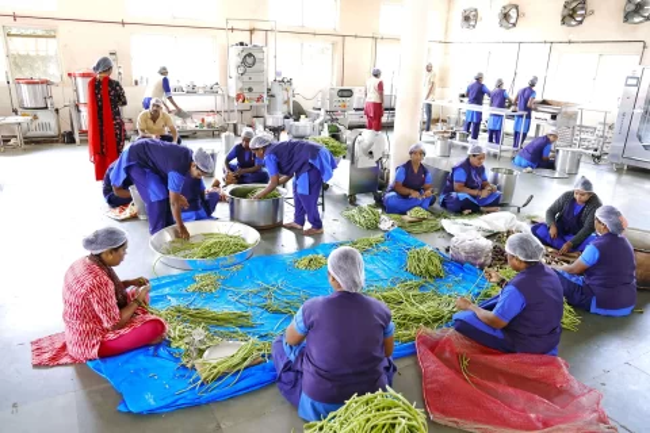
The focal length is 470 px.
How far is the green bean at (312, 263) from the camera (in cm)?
449.2
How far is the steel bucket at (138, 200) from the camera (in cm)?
550.8
